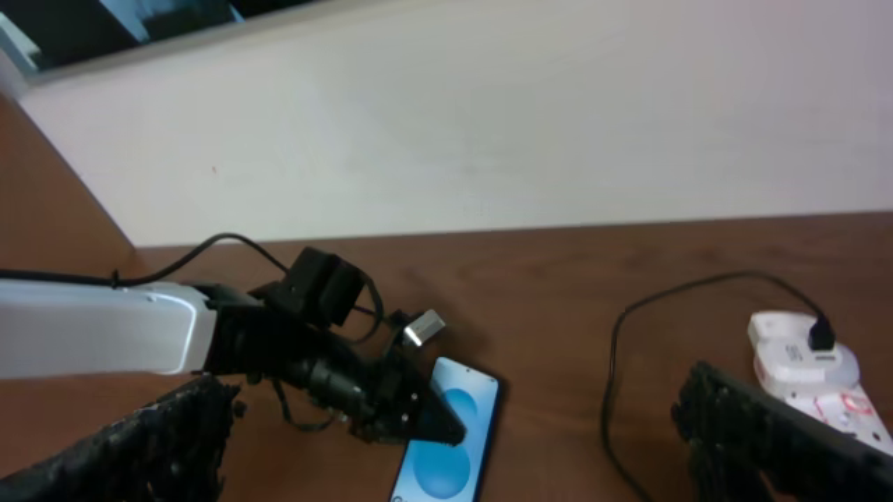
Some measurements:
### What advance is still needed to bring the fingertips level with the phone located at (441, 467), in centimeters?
23.4 centimeters

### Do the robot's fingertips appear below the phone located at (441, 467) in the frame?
no

